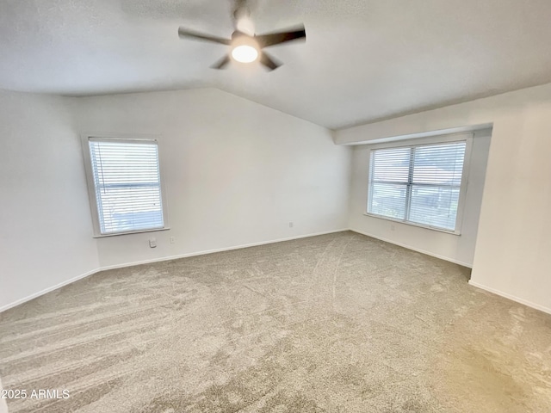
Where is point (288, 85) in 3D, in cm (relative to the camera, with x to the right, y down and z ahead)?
(19, -175, 342)

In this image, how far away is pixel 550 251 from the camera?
249 centimetres

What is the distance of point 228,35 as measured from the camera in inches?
92.5

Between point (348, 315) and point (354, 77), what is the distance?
275 cm

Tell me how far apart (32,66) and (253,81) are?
7.74 ft

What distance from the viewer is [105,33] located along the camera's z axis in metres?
1.93

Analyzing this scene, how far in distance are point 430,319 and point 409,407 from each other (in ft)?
3.64

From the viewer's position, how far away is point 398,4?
1753 mm

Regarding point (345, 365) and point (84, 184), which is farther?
point (84, 184)

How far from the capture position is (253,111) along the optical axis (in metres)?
4.31

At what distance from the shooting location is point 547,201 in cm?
249

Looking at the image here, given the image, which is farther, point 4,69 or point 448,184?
point 448,184

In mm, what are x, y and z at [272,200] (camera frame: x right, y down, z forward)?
(-60, -112, 4738)

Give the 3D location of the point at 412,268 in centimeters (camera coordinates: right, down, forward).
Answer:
(205, 93, 354)

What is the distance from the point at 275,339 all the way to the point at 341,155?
172 inches

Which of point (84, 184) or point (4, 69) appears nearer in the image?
point (4, 69)

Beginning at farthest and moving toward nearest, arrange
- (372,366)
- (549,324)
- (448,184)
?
(448,184) → (549,324) → (372,366)

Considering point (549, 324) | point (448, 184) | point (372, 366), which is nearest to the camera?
point (372, 366)

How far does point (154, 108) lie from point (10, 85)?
1458mm

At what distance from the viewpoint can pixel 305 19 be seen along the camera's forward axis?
80.4 inches

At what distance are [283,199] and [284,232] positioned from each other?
0.72m

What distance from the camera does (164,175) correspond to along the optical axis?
374 centimetres

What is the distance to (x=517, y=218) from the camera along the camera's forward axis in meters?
2.69
